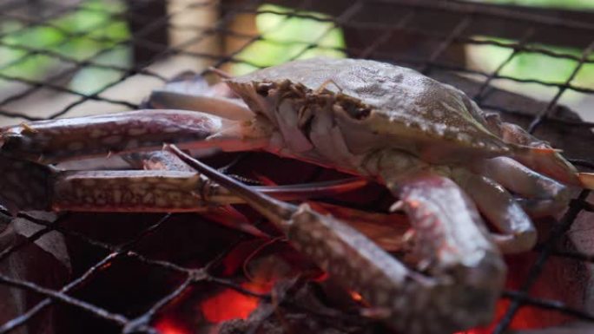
In camera coordinates, the crab shell at [378, 115] has a depth of 36cm.
As the crow flies, the spot at pixel [323, 232] to the crab shell at [378, 115] is 5cm.
The depth of the spot at pixel [430, 163] is 37cm.
distance from the spot at pixel [430, 163] to the spot at pixel [138, 272] is roughly 14cm
The spot at pixel [138, 272] appears at a camera distance of 43cm.
